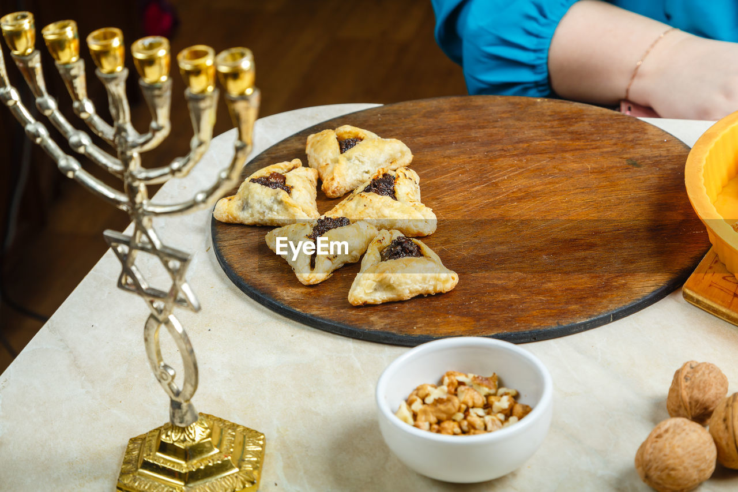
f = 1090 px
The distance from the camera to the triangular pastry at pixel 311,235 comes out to 80.1 cm.
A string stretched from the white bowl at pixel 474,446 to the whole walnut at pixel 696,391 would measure 14.3 cm.
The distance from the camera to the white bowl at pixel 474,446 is 56.2 cm.
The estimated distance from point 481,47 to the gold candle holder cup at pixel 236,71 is 61.8 cm.
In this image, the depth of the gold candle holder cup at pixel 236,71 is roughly 48.7 cm.
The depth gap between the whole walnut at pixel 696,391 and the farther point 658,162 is 27.6 cm.
